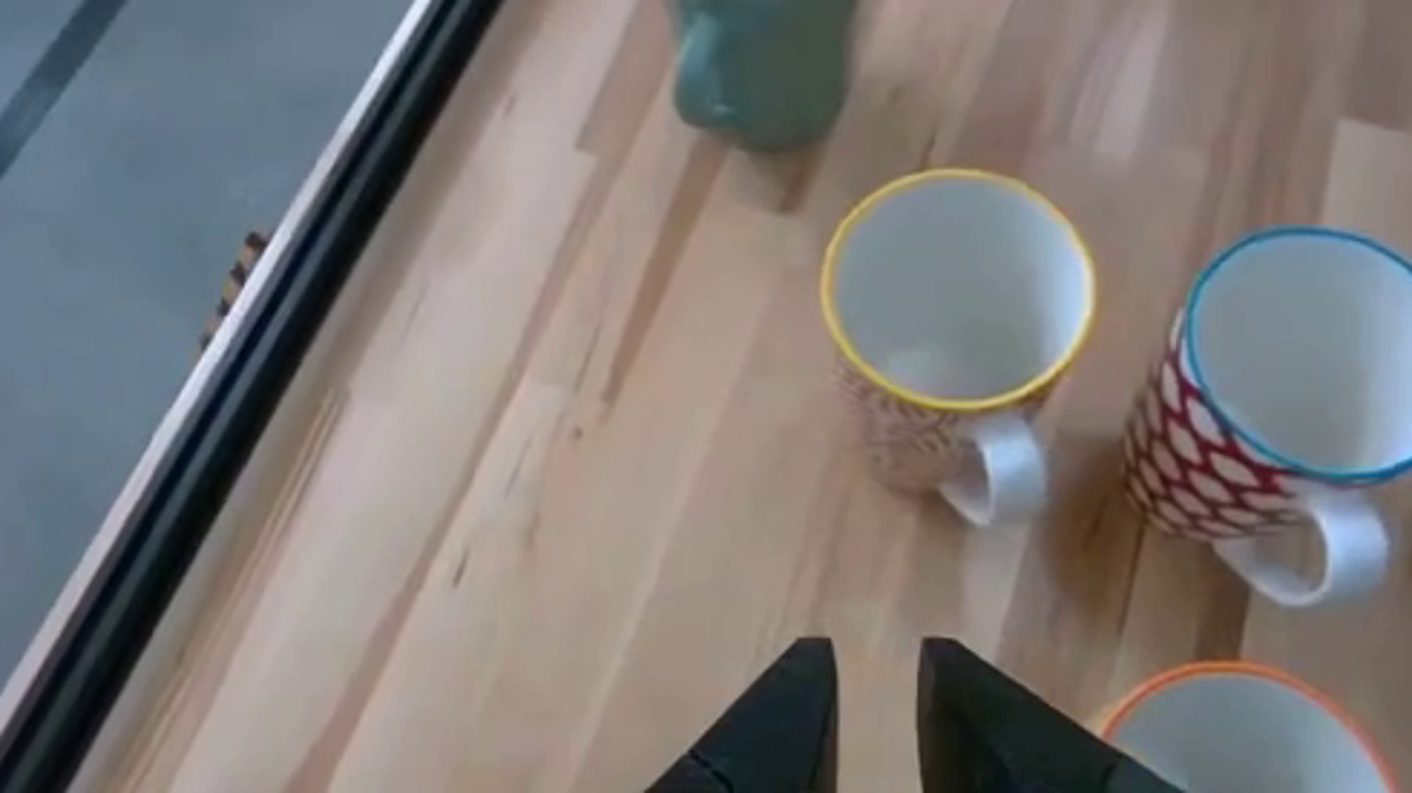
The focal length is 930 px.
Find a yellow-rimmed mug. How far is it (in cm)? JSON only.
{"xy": [959, 277], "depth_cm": 33.5}
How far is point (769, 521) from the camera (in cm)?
37.5
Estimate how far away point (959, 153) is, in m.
0.431
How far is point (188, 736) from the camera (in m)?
0.353
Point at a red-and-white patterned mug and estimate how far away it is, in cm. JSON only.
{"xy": [1309, 383], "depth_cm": 31.8}
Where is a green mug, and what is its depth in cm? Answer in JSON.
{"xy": [760, 56], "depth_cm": 37.0}
